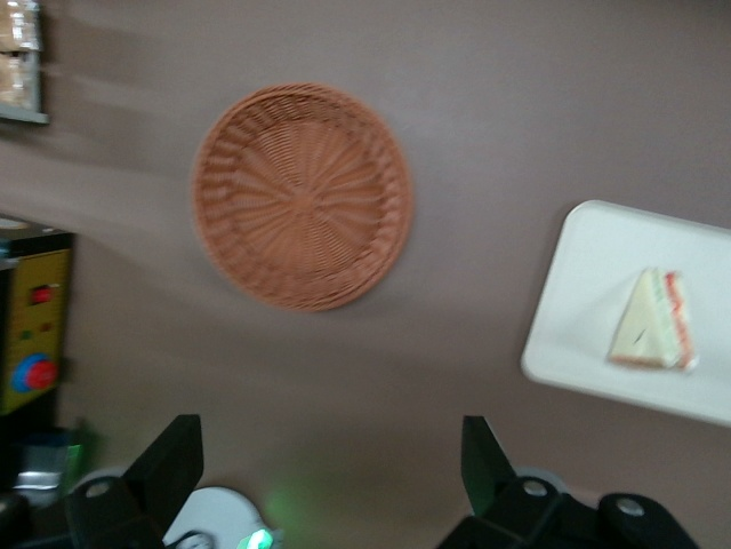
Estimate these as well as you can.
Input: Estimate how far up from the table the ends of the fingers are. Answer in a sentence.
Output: The fingertips are 484 millimetres off the table.
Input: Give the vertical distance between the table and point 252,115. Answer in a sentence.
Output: Relative to the table, the height of point 252,115 is 38 millimetres.
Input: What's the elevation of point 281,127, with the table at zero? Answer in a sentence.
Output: Point 281,127 is 17 millimetres above the table.
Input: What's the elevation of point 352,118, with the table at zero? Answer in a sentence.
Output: Measured up from the table, point 352,118 is at 41 millimetres.
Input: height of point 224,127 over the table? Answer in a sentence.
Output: Relative to the table, the height of point 224,127 is 49 millimetres.
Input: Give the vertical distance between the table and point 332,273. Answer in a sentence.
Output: Relative to the table, the height of point 332,273 is 17 millimetres.
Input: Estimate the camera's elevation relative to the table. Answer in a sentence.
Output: The lens's height over the table is 632 millimetres.
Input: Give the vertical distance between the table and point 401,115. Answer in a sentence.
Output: Relative to the table, the height of point 401,115 is 0 millimetres.
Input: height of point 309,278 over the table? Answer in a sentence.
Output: Relative to the table, the height of point 309,278 is 17 millimetres.
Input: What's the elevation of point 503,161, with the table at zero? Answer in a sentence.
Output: Point 503,161 is 0 millimetres above the table.
